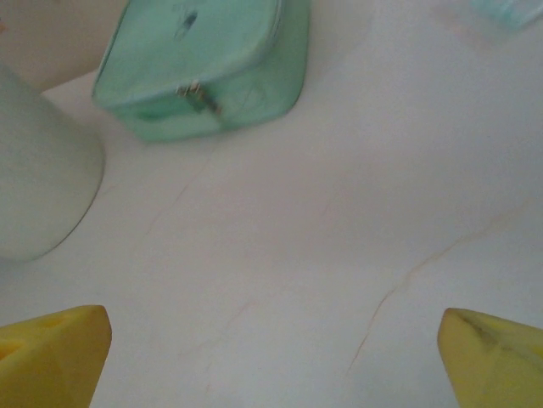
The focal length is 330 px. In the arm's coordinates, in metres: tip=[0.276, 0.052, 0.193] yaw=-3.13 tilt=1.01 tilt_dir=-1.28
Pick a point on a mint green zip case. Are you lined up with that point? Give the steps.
Mint green zip case: at (212, 51)
Going straight down, the gripper lands at: (374, 356)
Offset right in the image ≈ -0.110 m
Offset up in the image ≈ 0.282 m
Image right, in the arm's axes = (cos(yaw), sin(yaw)) = (cos(-3.13), sin(-3.13)) = (-1.000, -0.012)
Image up, in the arm's axes = (-sin(yaw), cos(yaw)) = (0.012, -1.000)
Move = offset right * image right + offset up * image up = -0.110 * (-1.000, -0.012) + 0.282 * (0.012, -1.000) = (0.113, -0.281) m
Goal = tip + move = (0.276, 0.052) + (0.113, -0.281) = (0.389, -0.229) m
Distance to move = sqrt(0.113^2 + (-0.281)^2) = 0.303 m
Lined up (within 0.02 m)? 0.303 >= 0.02, so no
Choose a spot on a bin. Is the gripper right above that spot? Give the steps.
Bin: at (38, 178)
Going straight down, the gripper lands at: (374, 356)
Offset right in the image ≈ -0.350 m
Offset up in the image ≈ 0.193 m
Image right, in the arm's axes = (cos(yaw), sin(yaw)) = (cos(-3.13), sin(-3.13)) = (-1.000, -0.012)
Image up, in the arm's axes = (-sin(yaw), cos(yaw)) = (0.012, -1.000)
Move = offset right * image right + offset up * image up = -0.350 * (-1.000, -0.012) + 0.193 * (0.012, -1.000) = (0.352, -0.189) m
Goal = tip + move = (0.276, 0.052) + (0.352, -0.189) = (0.628, -0.137) m
Distance to move = sqrt(0.352^2 + (-0.189)^2) = 0.400 m
Lined up (within 0.02 m)? 0.400 >= 0.02, so no
